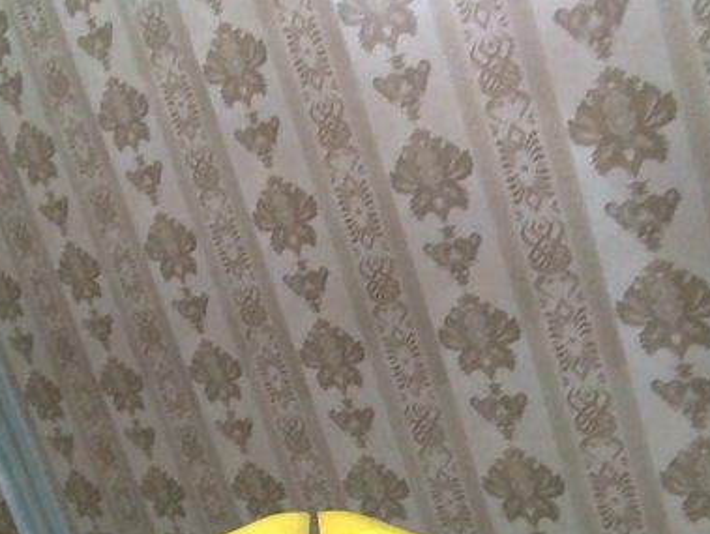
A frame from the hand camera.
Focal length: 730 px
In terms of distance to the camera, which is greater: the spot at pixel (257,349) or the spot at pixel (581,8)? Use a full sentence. Comparing the spot at pixel (257,349) with the spot at pixel (581,8), the object at greater depth is the spot at pixel (257,349).
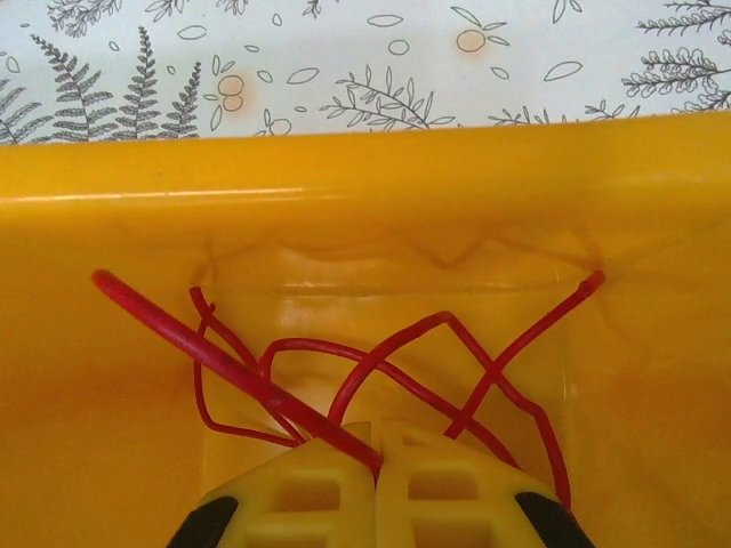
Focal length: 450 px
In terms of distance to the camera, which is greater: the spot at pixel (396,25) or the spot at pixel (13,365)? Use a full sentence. Comparing the spot at pixel (396,25) with the spot at pixel (13,365), the object at greater depth is the spot at pixel (396,25).
